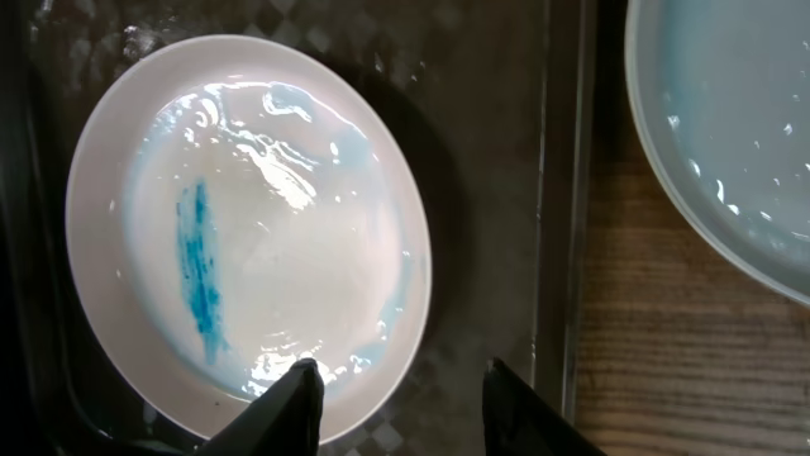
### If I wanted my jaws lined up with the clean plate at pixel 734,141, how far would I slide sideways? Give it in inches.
right by 4.4 in

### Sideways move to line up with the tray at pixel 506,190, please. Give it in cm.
right by 4.3 cm

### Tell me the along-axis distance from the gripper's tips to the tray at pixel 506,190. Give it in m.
0.087 m

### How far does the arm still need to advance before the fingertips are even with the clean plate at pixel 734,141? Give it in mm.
66 mm

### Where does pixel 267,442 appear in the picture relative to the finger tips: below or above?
below

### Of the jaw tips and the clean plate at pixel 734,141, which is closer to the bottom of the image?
the jaw tips

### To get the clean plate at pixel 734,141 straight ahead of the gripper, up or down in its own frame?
up

